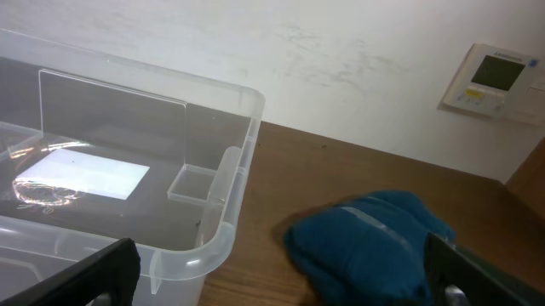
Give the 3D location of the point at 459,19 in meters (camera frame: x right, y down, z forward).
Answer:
(0.350, -0.246, 0.505)

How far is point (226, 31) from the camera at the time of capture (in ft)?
1.818

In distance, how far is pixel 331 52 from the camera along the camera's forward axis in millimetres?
555

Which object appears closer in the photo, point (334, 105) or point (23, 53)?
point (23, 53)

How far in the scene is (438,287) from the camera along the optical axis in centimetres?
8.0

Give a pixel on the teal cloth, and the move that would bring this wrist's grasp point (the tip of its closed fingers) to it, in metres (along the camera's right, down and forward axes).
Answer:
(366, 245), offset (0.092, 0.054, 0.167)

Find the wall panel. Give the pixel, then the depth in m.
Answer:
[489, 81], 0.530 m

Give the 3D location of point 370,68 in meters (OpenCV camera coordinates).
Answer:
(0.204, -0.171, 0.562)

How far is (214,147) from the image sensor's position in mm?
401

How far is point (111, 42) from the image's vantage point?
58.0cm

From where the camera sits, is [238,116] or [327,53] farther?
[327,53]

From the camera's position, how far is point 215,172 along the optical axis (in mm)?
409

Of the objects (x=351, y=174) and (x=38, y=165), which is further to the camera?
(x=351, y=174)

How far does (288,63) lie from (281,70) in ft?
0.065

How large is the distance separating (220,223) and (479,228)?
49.2cm

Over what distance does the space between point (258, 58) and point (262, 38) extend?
39 millimetres

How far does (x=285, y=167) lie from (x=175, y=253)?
0.357m

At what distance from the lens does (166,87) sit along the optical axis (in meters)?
0.360

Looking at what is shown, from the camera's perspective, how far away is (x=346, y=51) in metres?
0.551
